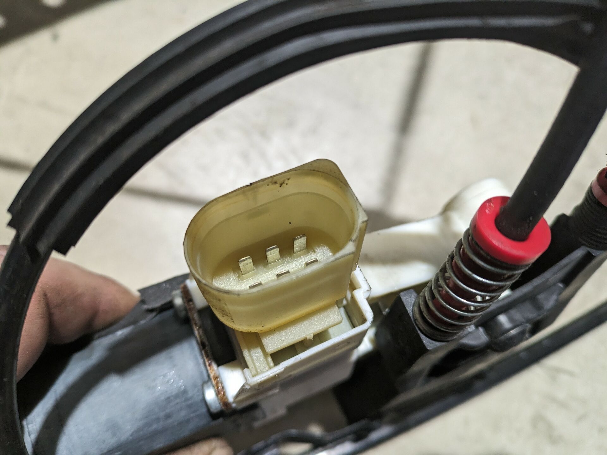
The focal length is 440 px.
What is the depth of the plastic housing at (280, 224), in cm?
8.8
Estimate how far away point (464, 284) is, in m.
0.089
